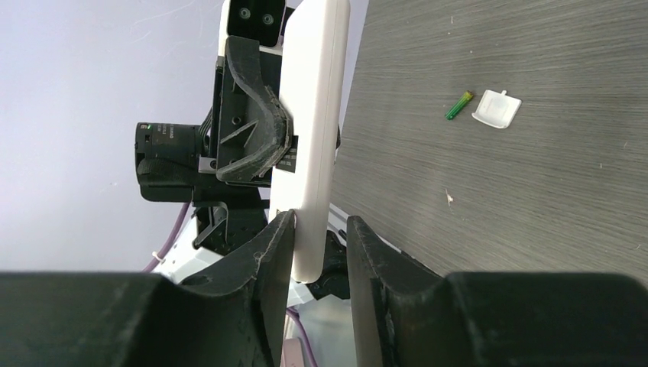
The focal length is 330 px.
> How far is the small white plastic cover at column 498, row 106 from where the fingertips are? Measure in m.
0.319 m
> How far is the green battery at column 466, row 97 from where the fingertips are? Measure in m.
0.337 m
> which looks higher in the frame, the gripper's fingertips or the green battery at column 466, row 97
the green battery at column 466, row 97
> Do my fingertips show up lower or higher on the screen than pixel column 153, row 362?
higher
